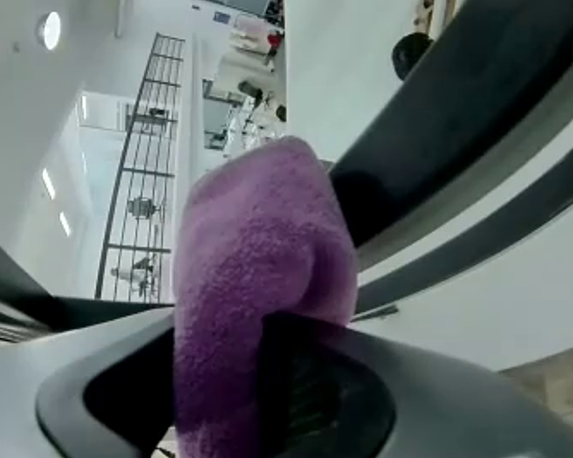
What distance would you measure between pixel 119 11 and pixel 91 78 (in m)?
2.196

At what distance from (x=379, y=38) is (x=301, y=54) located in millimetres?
552

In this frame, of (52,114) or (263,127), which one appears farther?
(263,127)

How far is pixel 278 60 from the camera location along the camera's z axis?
646.7cm

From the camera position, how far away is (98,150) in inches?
188.63

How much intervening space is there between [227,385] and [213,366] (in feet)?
0.035

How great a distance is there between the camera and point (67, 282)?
5665mm

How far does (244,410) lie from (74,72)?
5786 mm

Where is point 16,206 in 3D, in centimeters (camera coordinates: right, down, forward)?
(-319.0, -11.9, 206.8)

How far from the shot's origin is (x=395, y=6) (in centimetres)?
125.3

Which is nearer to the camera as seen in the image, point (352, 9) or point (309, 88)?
point (352, 9)

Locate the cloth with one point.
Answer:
(256, 268)

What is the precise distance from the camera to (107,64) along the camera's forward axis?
403.1 centimetres

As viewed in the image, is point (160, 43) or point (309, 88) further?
point (160, 43)

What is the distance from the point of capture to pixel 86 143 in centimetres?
452.1

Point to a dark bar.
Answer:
(506,45)

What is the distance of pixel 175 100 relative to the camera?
4.449 metres

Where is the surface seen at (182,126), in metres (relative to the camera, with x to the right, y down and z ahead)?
(-1.702, -1.714, 3.856)

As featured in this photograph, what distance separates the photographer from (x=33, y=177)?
2.287 m
